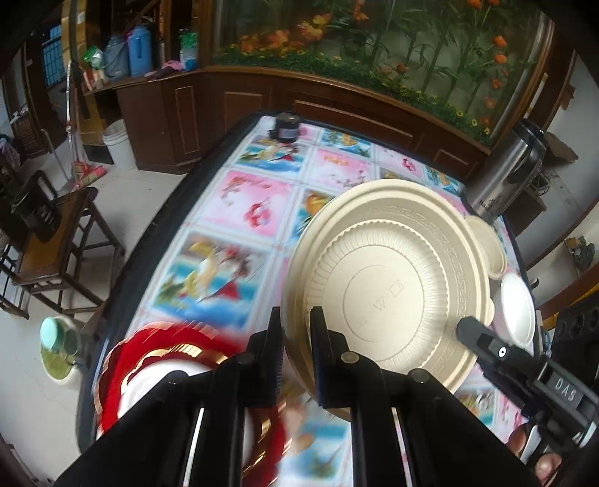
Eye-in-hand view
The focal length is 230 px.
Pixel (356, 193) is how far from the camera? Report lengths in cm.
I'd estimate 12.3 cm.
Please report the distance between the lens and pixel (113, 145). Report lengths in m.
The depth is 1.149 m.
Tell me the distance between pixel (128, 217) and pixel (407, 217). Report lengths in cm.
Estimated: 151.5 cm.
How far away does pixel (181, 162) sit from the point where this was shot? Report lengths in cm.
I'd estimate 132.6 cm.
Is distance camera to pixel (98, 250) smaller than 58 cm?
No
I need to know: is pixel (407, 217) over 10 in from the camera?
No
